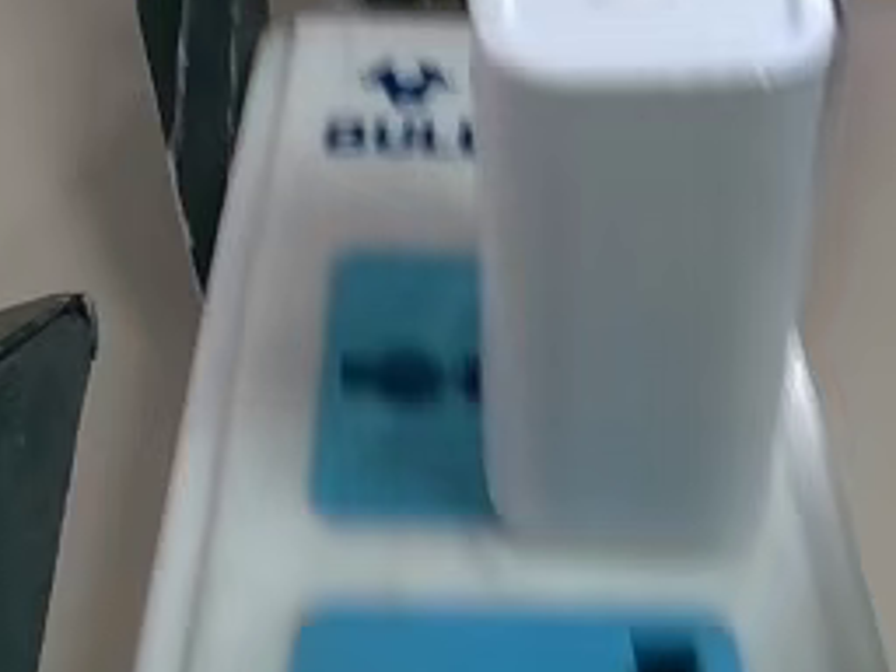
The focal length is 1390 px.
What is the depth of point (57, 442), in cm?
9.5
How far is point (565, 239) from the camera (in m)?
0.102
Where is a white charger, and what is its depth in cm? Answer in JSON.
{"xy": [652, 148], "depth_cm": 9.7}
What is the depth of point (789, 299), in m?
0.106
